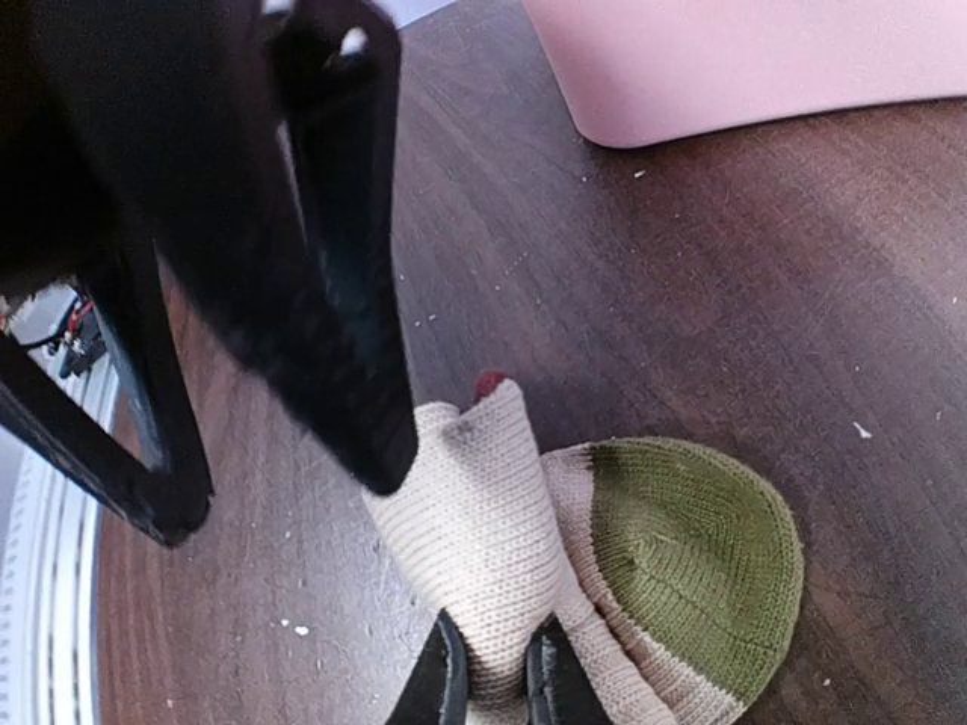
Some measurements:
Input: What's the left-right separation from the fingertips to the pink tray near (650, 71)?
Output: right 53 mm
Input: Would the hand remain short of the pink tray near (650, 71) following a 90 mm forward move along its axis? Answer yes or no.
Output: yes
